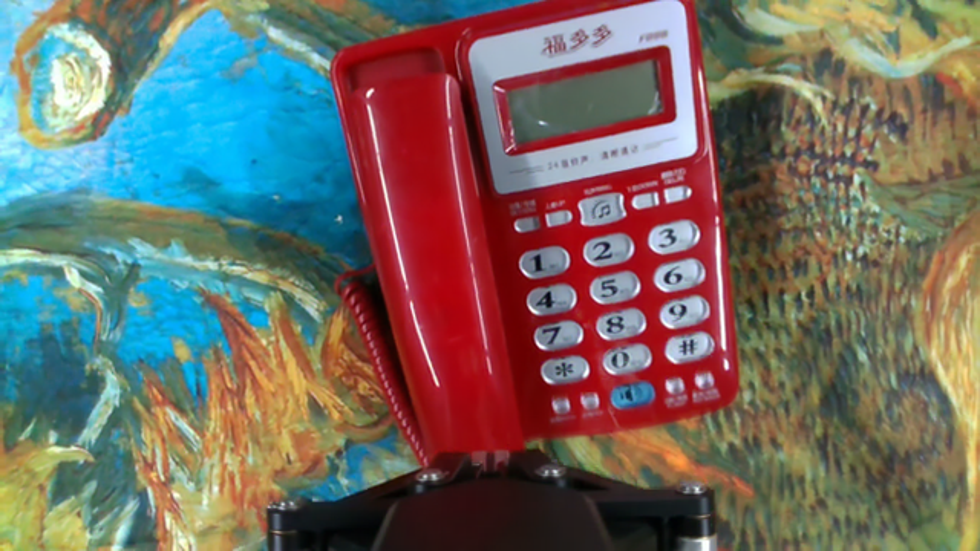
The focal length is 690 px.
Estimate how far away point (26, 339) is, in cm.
37.9
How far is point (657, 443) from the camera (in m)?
0.370
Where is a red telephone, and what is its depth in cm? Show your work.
Position in the image: (525, 115)
Endpoints: (372, 252), (718, 194)
Size in pixels = √((718 − 372)² + (252 − 194)²) = 351 px
Real size ≈ 15.9 cm
Distance from the camera = focal length × real size / size in pixels = 690 × 15.9 / 351 = 31.3 cm
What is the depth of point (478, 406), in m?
0.318
